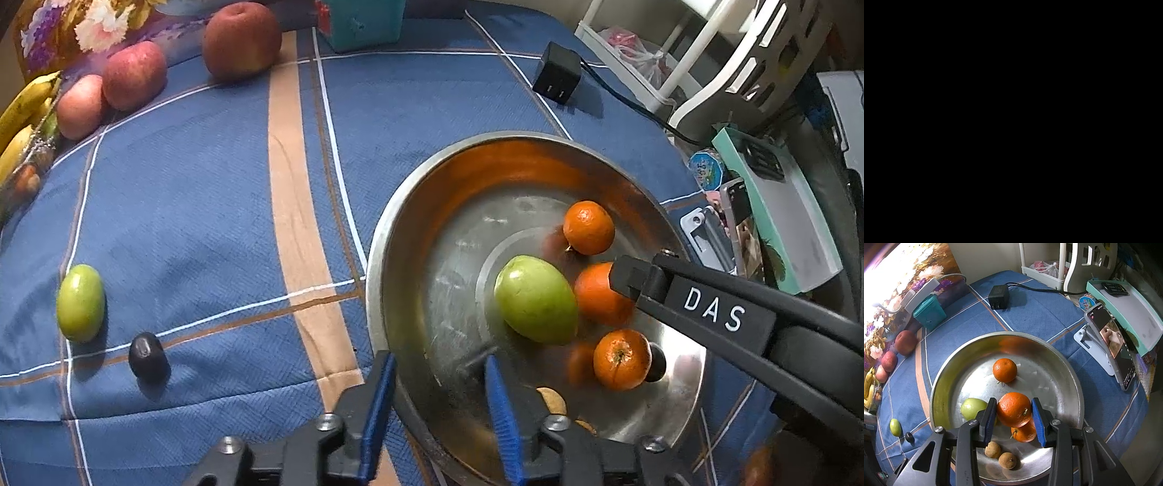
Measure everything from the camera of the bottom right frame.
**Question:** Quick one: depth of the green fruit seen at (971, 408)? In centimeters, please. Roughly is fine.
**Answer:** 14 cm.

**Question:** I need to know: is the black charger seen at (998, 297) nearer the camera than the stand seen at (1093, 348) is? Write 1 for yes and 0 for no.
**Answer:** 0

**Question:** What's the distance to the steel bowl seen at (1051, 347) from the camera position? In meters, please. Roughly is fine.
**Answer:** 0.16 m.

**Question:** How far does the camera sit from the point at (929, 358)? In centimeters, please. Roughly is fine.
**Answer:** 22 cm.

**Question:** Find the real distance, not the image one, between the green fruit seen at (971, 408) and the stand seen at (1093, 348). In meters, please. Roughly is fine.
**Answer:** 0.24 m.

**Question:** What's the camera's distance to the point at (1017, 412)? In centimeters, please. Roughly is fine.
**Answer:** 11 cm.

